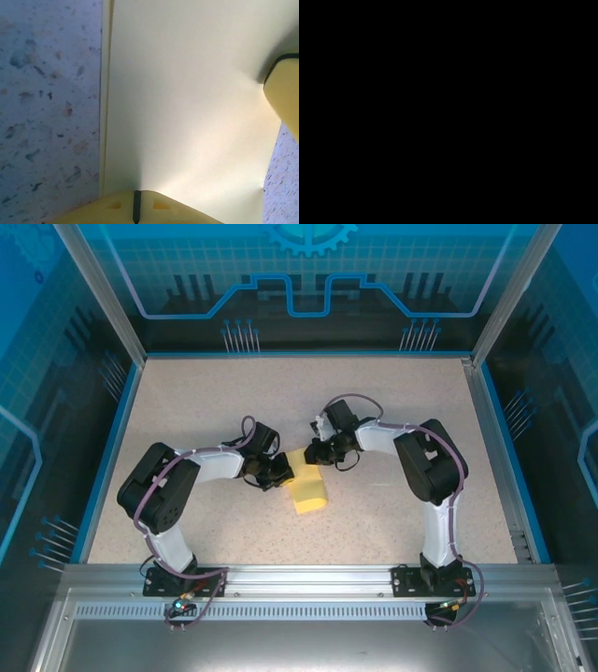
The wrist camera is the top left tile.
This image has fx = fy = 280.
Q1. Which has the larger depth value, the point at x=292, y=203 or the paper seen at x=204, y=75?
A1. The point at x=292, y=203

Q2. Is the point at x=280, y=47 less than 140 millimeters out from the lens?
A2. Yes

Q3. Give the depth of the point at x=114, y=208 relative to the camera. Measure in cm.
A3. Approximately 7.8 centimeters

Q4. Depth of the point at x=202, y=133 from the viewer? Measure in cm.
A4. Approximately 10.2 centimeters

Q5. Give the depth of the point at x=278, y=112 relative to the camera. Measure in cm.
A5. Approximately 10.1 centimeters

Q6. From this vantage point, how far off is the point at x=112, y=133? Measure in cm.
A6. Approximately 7.5 centimeters

